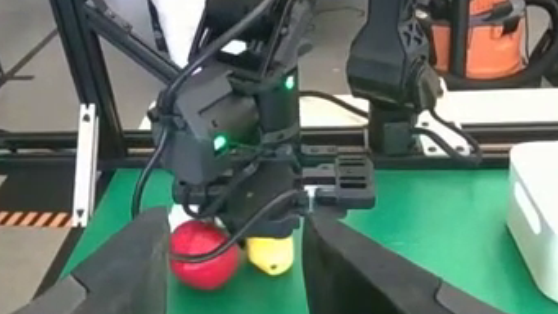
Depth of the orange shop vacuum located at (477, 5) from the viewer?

203.3 centimetres

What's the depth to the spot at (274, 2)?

37.7 centimetres

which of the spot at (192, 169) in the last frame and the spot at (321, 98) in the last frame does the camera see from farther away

the spot at (321, 98) in the last frame

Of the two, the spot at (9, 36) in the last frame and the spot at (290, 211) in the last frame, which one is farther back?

the spot at (9, 36) in the last frame

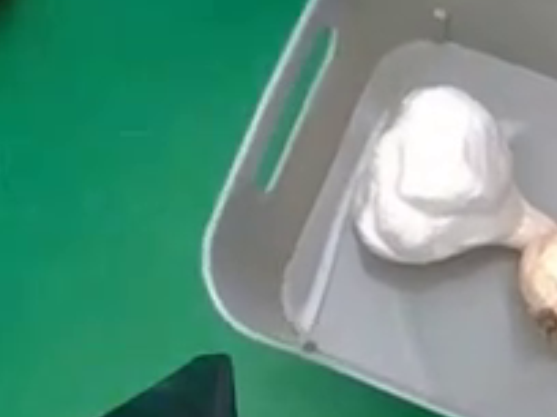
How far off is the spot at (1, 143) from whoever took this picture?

34.4 centimetres

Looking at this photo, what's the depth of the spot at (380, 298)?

30.6 centimetres

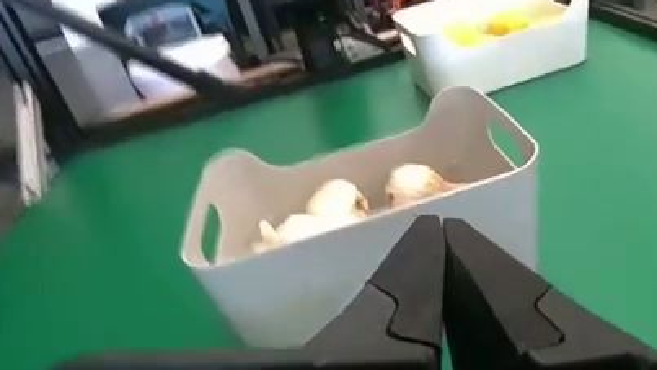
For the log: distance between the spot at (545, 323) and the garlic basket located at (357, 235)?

19.7 centimetres

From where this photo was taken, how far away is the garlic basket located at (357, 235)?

26.0 centimetres

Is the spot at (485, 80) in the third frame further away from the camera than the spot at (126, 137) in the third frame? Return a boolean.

false

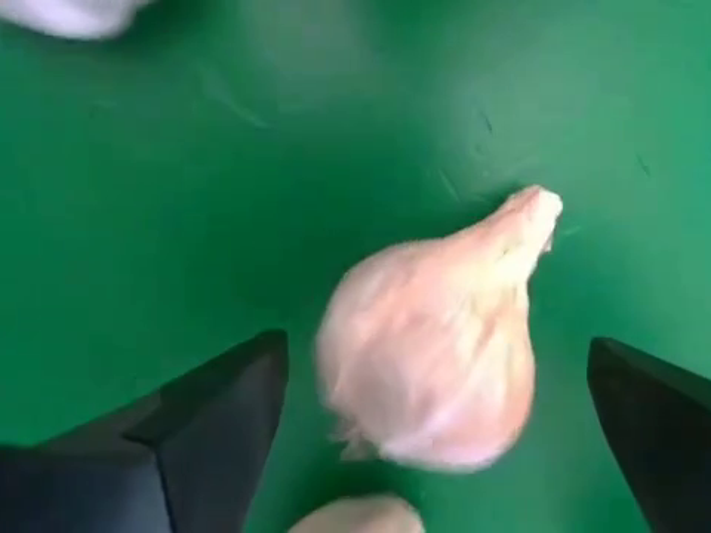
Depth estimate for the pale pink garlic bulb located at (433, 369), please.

8.2 centimetres

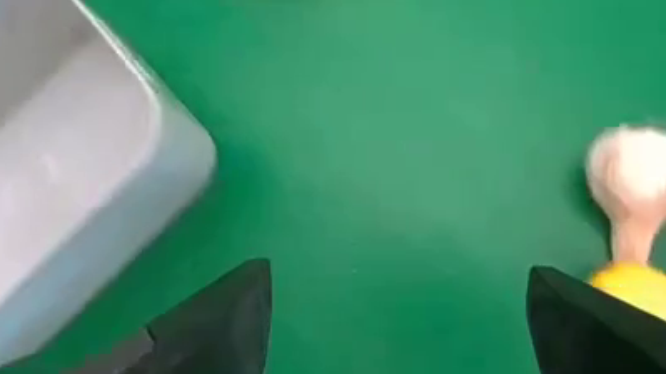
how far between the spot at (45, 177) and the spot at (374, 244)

20.4 centimetres

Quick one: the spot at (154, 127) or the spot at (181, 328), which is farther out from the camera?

the spot at (154, 127)

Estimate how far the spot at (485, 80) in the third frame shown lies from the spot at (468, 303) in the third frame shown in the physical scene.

49.1 centimetres

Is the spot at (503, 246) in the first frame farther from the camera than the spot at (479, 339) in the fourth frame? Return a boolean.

true

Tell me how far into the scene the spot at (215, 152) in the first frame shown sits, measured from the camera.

37.4 centimetres

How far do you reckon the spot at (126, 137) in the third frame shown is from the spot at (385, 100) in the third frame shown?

37.0 centimetres

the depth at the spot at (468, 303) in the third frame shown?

7.9 centimetres

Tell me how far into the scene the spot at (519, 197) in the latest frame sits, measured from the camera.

27.4 centimetres

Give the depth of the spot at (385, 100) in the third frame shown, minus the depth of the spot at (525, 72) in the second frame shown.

28.9 centimetres

